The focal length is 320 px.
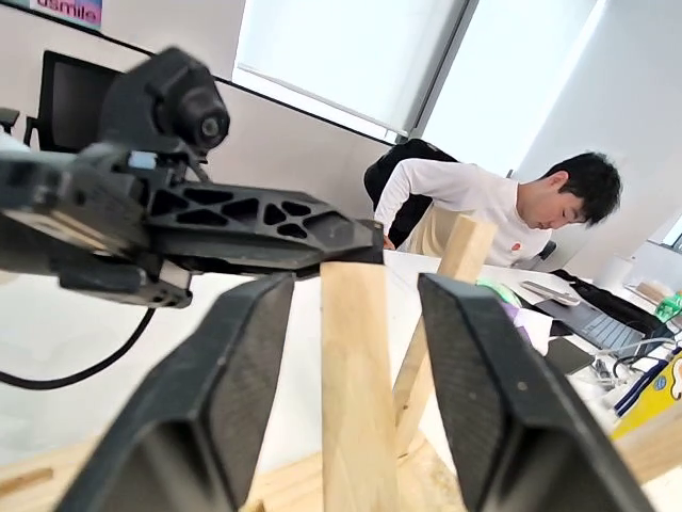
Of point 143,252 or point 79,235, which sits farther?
point 143,252

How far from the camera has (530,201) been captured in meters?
0.990

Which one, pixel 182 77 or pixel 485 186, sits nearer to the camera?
pixel 182 77

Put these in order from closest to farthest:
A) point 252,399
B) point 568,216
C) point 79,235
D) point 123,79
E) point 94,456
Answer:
point 94,456
point 252,399
point 79,235
point 123,79
point 568,216

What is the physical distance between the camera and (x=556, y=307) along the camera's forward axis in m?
0.977

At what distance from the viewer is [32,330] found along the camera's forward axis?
1.008 feet

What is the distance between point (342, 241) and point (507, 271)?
3.926ft

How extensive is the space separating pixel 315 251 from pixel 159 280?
6.6 centimetres

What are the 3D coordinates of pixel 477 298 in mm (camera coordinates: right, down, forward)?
(31, 6, 76)

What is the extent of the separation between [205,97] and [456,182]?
994 mm

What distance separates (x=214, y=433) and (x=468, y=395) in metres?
0.049

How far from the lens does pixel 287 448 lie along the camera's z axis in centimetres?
29.3

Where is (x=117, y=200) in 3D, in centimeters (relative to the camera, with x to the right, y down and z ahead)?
(-7.5, -2.4, 10.7)

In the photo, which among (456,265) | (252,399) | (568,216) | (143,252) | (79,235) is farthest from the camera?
(568,216)

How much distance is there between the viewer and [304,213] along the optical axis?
12.2cm

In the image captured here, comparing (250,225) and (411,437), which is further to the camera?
(411,437)

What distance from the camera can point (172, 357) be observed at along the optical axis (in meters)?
0.062

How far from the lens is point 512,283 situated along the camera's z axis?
3.479 ft

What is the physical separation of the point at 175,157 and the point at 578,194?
1083mm

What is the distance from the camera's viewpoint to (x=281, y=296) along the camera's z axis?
0.305 feet

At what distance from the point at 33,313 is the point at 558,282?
4.925 feet

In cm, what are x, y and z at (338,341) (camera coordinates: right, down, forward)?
(-0.3, 2.5, 11.5)

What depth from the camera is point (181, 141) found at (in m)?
0.147
